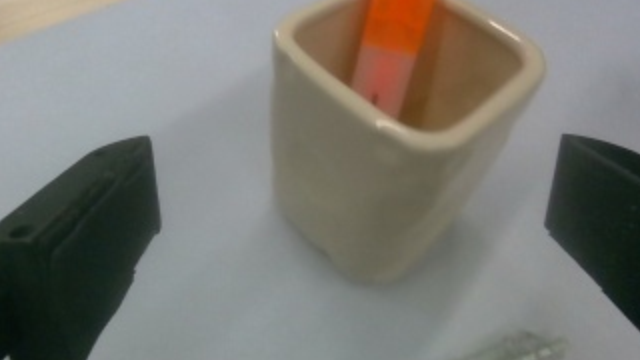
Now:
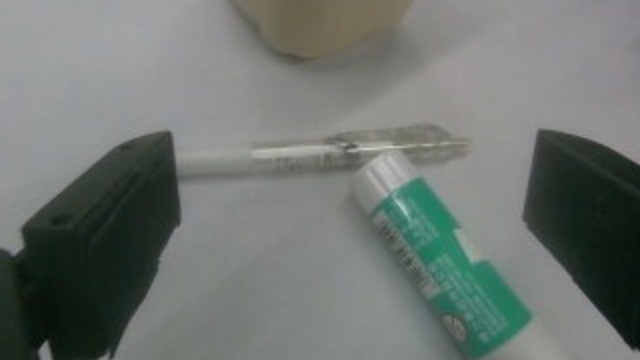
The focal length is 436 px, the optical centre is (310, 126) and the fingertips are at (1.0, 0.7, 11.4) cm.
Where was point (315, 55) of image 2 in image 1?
[390, 276]
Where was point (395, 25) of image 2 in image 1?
[456, 216]
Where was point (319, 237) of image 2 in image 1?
out of view
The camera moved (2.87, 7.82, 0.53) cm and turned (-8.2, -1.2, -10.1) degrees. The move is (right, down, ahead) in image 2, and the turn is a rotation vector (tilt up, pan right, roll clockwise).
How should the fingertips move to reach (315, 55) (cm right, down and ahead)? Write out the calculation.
Same point in image 1: (390, 276)
Lens distortion: small
With the camera's turn undone = (390, 276) rotated by (8.2, 1.2, 10.1) degrees = (375, 222)
Shift in y = 222 - 55 = 167 px
Pixels from centre = 222 - 126 = 96 px
Depth = (focal length * move down - pixels from centre * move ahead) / shift = (436 * 7.82 - 96 * 0.53) / 167 = (3409.52 - 50.88) / 167 = 3358.64 / 167 = 20.1 cm
Right of the camera = (x - centre x) * depth / focal length = (315 - 310) * 20.1 / 436 = 0.2 cm
Down from the camera = (y - centre y) * depth / focal length = (55 - 126) * 20.1 / 436 = -3.3 cm
From the fingertips = (right, down, depth) - fingertips = (0.2, -3.3, 20.1) - (1.0, 0.7, 11.4) = (-0.8, -4.0, 8.7) cm
If I closed now, would that point be between the fingertips? no
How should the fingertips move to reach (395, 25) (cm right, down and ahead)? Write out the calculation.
Same point in image 1: (456, 216)
Lens distortion: small
With the camera's turn undone = (456, 216) rotated by (8.2, 1.2, 10.1) degrees = (450, 178)
Shift in y = 178 - 25 = 153 px
Pixels from centre = 178 - 126 = 52 px
Depth = (focal length * move down - pixels from centre * move ahead) / shift = (436 * 7.82 - 52 * 0.53) / 153 = (3409.52 - 27.56) / 153 = 3381.96 / 153 = 22.1 cm
Right of the camera = (x - centre x) * depth / focal length = (395 - 310) * 22.1 / 436 = 4.3 cm
Down from the camera = (y - centre y) * depth / focal length = (25 - 126) * 22.1 / 436 = -5.1 cm
From the fingertips = (right, down, depth) - fingertips = (4.3, -5.1, 22.1) - (1.0, 0.7, 11.4) = (3.3, -5.8, 10.7) cm
If I closed now, would that point be between the fingertips? no
